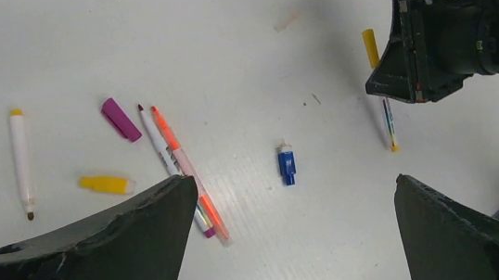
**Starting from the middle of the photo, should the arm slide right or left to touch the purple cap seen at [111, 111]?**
left

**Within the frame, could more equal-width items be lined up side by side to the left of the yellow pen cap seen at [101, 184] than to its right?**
no

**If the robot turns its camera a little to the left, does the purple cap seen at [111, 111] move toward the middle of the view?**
yes

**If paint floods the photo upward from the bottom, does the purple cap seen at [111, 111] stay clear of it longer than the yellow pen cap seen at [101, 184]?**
yes

